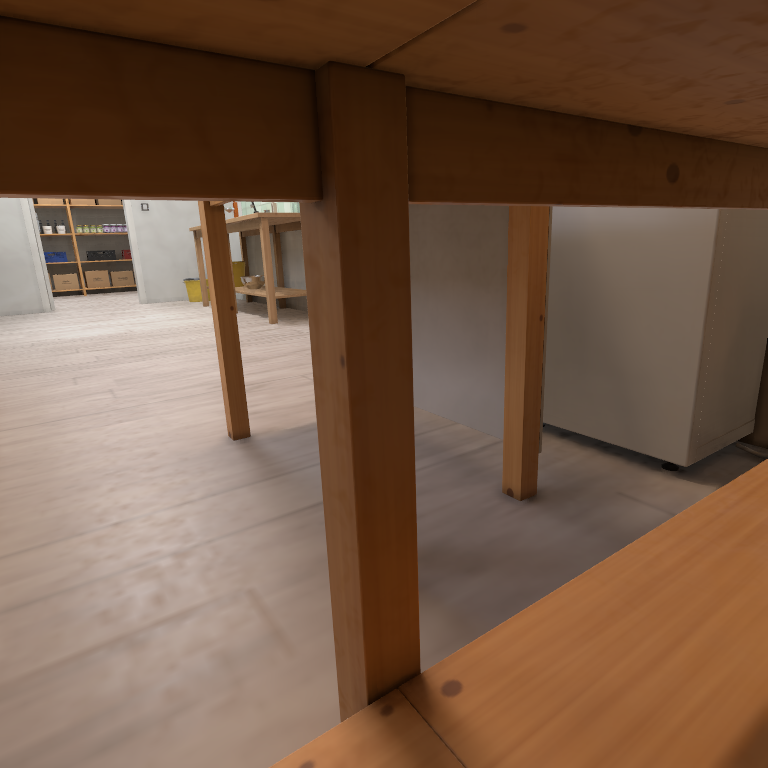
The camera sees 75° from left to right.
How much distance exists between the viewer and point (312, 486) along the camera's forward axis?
123.2 cm

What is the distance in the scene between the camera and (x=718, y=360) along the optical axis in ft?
3.79

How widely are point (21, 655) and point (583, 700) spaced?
78.6 cm

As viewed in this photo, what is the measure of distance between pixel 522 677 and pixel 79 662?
648mm

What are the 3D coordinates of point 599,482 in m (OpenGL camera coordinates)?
(0.513, -0.235, -1.192)

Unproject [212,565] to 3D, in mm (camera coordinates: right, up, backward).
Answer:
(-320, -339, -935)

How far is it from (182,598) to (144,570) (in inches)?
5.18

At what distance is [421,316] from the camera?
138.4cm

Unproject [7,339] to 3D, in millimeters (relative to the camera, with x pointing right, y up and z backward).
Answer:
(-2887, 341, -3839)

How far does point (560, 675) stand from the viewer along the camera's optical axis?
0.43m

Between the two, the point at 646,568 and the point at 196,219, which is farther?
the point at 196,219

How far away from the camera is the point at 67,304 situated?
22.115 ft

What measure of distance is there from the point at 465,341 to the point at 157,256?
6.11m

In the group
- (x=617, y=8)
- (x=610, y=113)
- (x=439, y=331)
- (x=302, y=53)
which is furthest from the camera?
(x=439, y=331)

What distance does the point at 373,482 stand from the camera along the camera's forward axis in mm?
369

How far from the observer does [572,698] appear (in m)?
0.41

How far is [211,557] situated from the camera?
96.0cm

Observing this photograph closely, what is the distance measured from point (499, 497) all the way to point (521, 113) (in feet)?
2.92

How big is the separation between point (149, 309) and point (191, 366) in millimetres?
3500

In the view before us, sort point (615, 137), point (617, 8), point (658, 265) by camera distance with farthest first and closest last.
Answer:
1. point (658, 265)
2. point (615, 137)
3. point (617, 8)

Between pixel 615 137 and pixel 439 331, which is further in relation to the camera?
pixel 439 331

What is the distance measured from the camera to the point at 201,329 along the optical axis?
3939mm

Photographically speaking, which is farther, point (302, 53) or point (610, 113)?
point (610, 113)
